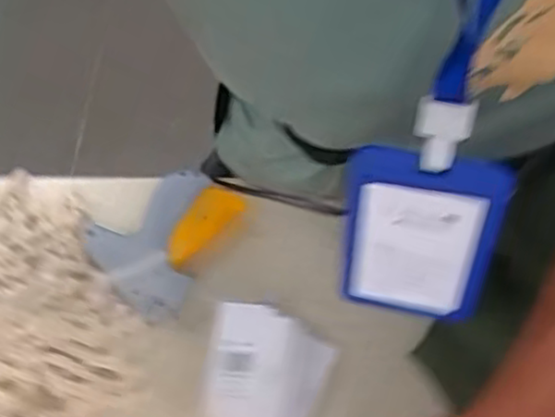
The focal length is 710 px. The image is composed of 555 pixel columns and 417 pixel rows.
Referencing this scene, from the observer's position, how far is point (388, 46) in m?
0.316

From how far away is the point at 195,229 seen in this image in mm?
536

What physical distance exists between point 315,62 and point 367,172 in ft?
0.204

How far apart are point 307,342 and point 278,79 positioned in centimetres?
19.5

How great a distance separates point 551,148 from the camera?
17.85 inches

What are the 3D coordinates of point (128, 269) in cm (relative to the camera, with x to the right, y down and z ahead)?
(-10.3, 4.2, 48.7)

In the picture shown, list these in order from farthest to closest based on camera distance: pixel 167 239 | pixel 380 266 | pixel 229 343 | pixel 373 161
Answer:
1. pixel 167 239
2. pixel 229 343
3. pixel 380 266
4. pixel 373 161

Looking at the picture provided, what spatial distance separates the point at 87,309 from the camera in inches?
19.19

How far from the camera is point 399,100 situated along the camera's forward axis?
35.0 cm

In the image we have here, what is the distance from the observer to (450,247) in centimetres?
33.4

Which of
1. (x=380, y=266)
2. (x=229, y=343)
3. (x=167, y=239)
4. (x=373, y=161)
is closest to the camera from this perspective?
(x=373, y=161)

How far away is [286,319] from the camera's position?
476mm

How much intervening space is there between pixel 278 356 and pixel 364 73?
0.665 ft

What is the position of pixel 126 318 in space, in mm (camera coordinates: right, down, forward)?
(-105, 76, 489)

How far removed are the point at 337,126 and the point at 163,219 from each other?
195 millimetres

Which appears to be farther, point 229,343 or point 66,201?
point 66,201

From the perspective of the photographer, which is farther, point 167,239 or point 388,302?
point 167,239

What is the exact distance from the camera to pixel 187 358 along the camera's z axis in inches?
18.96

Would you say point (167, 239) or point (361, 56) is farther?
point (167, 239)

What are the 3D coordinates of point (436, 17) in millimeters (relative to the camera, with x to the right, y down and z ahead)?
(64, -77, 289)

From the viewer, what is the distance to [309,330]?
1.593ft

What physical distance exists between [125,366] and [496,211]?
0.271 metres

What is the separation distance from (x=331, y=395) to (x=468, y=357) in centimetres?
9.2
